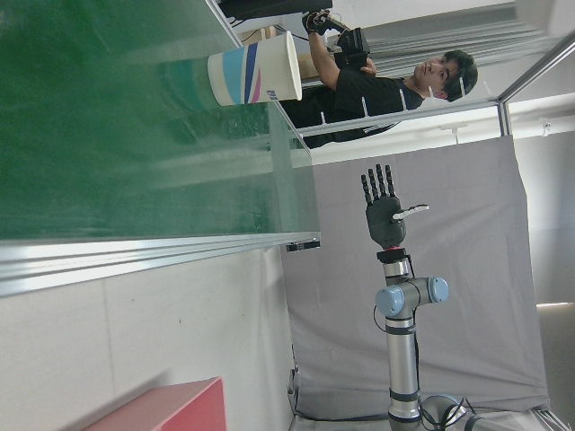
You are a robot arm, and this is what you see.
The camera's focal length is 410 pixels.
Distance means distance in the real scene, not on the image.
A straight line from the point at column 371, row 415 to the point at column 173, row 77 would be 153 centimetres long.
Along the camera's viewing axis, the point at column 514, row 413 is 149 centimetres out.
The point at column 120, row 262 lies at roughly 22 centimetres from the camera.
The direct distance between the point at column 17, row 126 and the point at column 514, row 413 works out to 178 centimetres.
From the viewpoint of this photo, the point at column 173, row 77 is 32 centimetres away.
Seen from the camera, the point at column 371, row 415 lies at a depth of 153 centimetres.
The vector from the point at column 211, row 197 to the point at column 120, row 262 has a length of 16 centimetres.
The camera's distance to the point at column 403, row 154 comes out to 158 centimetres.
